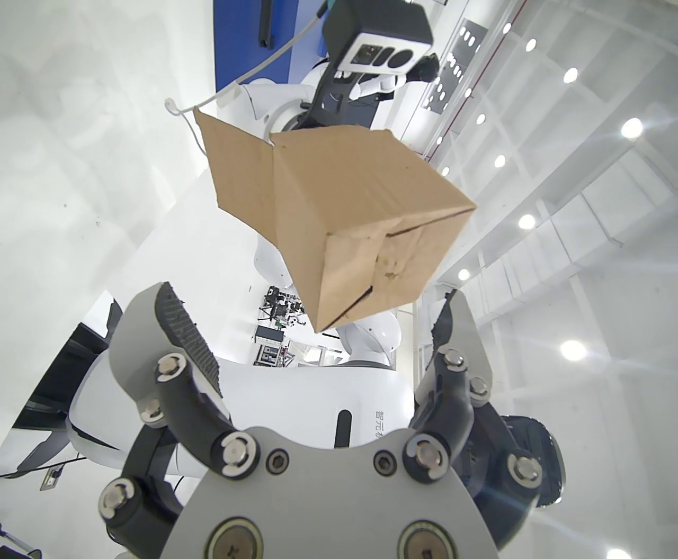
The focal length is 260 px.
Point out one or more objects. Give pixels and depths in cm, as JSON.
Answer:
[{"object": "carton", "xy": [349, 223], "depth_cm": 10.9}]

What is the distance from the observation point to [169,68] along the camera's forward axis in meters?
0.35

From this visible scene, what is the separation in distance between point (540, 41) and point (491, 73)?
4.647 feet

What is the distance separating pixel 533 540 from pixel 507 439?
509.5 centimetres

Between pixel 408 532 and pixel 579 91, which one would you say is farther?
pixel 579 91

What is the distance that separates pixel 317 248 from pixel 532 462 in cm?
10.4

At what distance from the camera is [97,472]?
157.0 centimetres

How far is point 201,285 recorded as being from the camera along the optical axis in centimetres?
273.5

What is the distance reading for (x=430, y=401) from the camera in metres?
0.08

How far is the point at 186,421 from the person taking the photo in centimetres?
6.3

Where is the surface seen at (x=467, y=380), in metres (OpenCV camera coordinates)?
(0.045, 0.030, 0.081)

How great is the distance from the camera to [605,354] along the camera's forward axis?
2973 mm

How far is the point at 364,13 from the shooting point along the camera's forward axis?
5.28 inches

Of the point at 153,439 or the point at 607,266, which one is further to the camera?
the point at 607,266

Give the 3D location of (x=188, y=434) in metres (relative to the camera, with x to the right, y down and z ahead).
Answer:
(-0.035, 0.037, 0.061)

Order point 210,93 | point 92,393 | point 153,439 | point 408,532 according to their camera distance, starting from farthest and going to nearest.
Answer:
point 210,93 > point 92,393 > point 153,439 > point 408,532

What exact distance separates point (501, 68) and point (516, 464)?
801.6 cm

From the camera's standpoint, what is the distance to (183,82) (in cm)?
39.6
